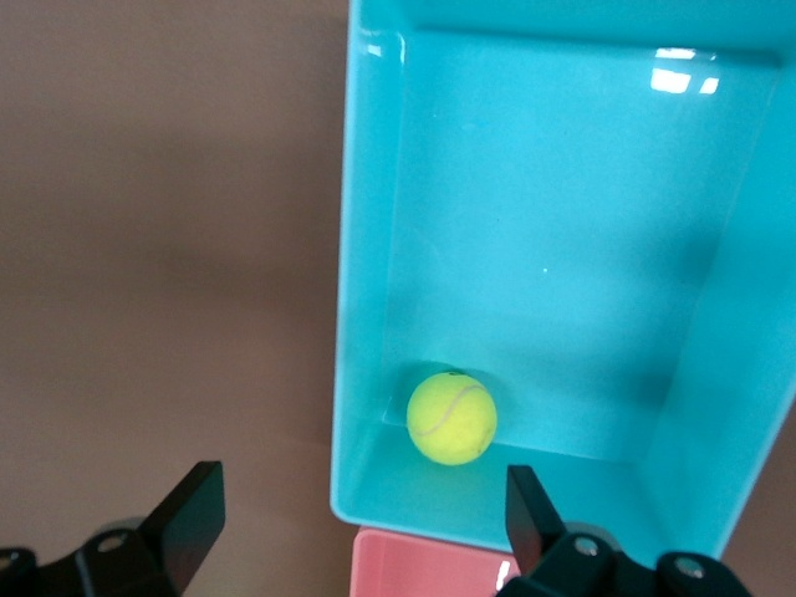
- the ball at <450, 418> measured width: 6.3 cm
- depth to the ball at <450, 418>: 32.8 cm
